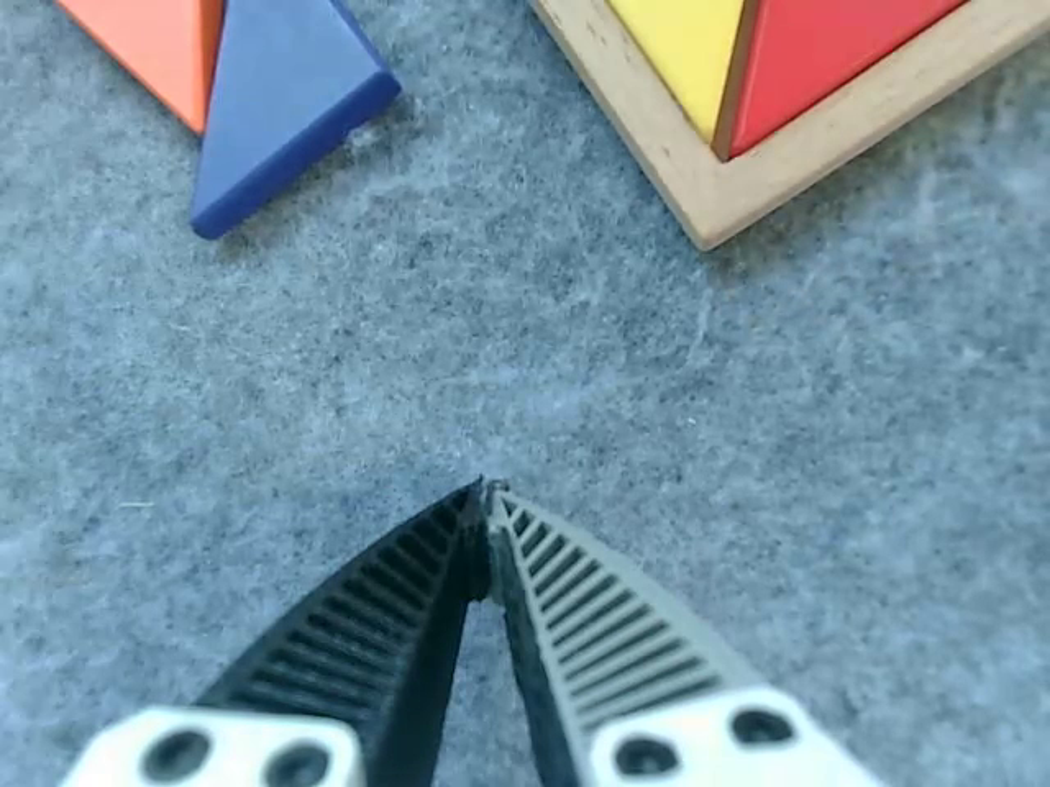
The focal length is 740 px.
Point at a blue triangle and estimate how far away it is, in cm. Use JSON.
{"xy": [301, 77], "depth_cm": 13.4}
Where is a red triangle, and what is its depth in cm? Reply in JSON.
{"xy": [811, 45], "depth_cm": 11.9}
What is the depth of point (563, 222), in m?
0.133
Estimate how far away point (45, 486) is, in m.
0.148
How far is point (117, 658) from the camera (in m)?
0.144
